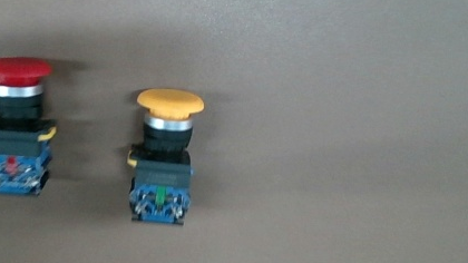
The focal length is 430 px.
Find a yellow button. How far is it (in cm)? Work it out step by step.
Location: (168, 104)
Opposite edges: (140, 104), (203, 104)
Size in pixels = 203 − 140 = 63 px
Real size ≈ 3.6 cm
Depth = focal length × real size / size in pixels = 430 × 3.6 / 63 = 24.6 cm
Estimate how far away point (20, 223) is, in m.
0.291
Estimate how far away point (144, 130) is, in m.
0.259
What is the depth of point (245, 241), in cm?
30.1
